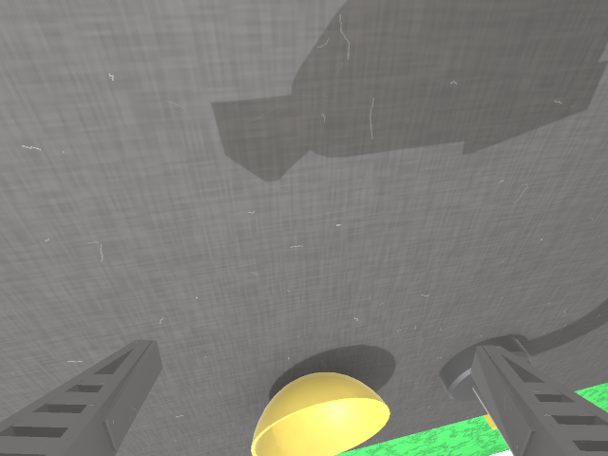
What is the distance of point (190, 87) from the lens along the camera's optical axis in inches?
5.08

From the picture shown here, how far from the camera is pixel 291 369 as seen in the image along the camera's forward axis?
0.901 feet

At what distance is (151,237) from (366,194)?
0.114 meters

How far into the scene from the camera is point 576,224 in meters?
0.239

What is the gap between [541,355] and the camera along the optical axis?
37.9 cm

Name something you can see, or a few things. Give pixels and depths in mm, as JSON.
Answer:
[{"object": "bowl", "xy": [319, 422], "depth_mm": 319}]

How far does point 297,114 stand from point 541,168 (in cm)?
15.5

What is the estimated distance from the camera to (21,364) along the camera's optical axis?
201 mm

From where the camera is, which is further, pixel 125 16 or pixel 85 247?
pixel 85 247

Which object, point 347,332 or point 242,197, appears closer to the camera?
point 242,197

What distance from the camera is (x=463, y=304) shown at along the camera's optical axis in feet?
0.893

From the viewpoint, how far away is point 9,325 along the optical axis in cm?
18.1

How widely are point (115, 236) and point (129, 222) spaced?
0.036ft

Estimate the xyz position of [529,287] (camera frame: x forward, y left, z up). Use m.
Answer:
(0.279, -0.191, -0.050)

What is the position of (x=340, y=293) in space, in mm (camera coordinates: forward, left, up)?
(228, -25, -45)

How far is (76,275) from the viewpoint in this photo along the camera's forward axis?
171mm

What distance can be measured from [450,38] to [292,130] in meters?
0.077

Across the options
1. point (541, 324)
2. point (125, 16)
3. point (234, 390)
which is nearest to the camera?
point (125, 16)
